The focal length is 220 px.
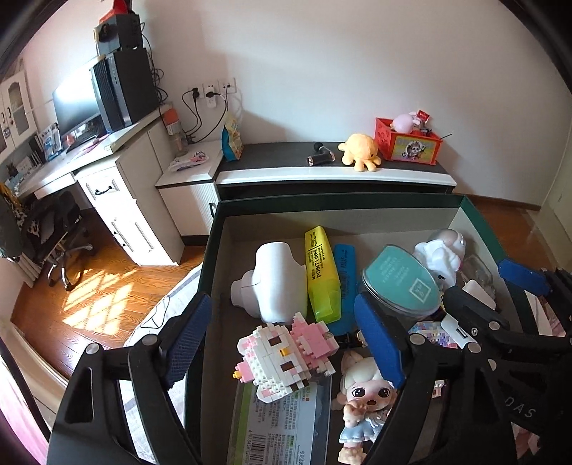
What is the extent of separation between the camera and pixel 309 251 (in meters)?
0.191

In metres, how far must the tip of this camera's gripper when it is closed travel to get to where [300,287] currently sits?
0.018

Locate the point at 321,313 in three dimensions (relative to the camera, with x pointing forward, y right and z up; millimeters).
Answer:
(139, 27, -52)

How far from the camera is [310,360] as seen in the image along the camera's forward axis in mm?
102

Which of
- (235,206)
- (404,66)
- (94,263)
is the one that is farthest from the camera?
(94,263)

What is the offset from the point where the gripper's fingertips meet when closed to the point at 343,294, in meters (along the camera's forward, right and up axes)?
(0.031, 0.048, -0.011)

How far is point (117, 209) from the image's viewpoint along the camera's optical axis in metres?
0.751

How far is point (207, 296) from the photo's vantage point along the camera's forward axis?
0.344 ft

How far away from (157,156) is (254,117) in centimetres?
51.4

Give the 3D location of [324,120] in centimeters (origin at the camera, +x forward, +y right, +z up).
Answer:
(100.5, 21.9, 58.8)

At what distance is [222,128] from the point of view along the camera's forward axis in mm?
1014

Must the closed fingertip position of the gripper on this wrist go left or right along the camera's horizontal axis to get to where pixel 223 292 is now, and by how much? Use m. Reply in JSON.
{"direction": "left", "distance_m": 0.046}

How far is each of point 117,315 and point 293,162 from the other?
3.839 feet

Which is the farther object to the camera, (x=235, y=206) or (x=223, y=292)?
(x=235, y=206)

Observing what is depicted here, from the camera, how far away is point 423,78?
753 mm

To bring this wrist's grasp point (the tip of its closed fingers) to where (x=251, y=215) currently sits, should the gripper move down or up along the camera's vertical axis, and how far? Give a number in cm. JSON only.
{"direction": "up", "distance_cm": 5.3}

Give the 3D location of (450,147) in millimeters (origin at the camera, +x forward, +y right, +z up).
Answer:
(1020, 1087, 566)

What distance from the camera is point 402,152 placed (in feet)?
2.947

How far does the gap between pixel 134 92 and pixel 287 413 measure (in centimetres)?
109.5

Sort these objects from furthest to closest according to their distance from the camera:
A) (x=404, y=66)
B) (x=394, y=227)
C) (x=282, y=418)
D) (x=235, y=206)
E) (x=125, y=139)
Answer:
(x=404, y=66), (x=125, y=139), (x=394, y=227), (x=235, y=206), (x=282, y=418)

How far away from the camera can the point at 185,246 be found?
3.745 ft

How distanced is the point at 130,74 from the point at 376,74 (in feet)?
3.727

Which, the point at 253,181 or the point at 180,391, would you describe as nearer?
the point at 180,391

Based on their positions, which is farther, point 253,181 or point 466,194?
point 466,194

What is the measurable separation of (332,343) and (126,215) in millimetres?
984

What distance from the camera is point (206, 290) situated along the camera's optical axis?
0.141 metres

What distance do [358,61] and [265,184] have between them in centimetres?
76.5
